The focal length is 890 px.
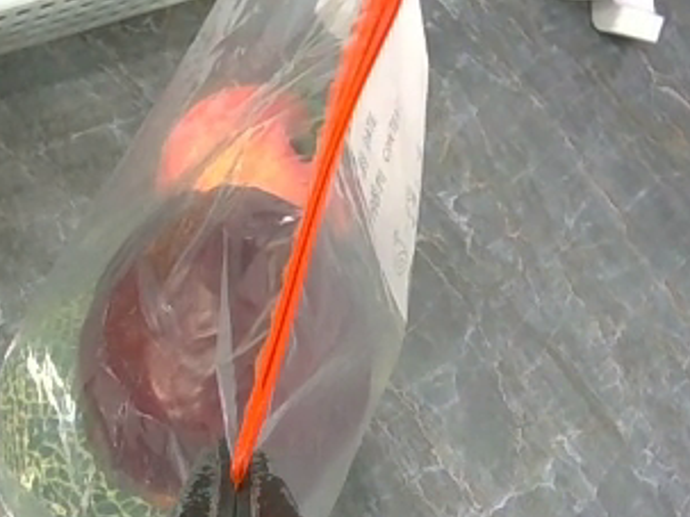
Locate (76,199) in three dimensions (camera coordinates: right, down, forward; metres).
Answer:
(-0.122, -0.027, 0.398)

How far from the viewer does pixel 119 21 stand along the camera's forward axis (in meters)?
0.44

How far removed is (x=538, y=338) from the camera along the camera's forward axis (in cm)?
46.6

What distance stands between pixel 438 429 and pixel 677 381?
147 millimetres

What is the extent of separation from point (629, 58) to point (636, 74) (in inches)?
0.43

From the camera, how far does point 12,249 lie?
379 millimetres

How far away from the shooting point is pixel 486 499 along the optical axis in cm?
42.3

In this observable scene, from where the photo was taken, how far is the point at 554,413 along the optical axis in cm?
45.4

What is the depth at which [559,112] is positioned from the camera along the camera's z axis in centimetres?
52.3

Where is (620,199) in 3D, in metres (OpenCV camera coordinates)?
(0.151, -0.031, 0.519)

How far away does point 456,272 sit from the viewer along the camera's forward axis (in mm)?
461

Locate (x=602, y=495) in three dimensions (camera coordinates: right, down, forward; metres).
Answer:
(0.128, 0.118, 0.448)

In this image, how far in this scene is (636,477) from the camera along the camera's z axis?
45.9 centimetres

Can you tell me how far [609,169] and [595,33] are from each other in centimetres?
8.8

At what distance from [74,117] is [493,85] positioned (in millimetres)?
231

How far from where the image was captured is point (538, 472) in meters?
0.44
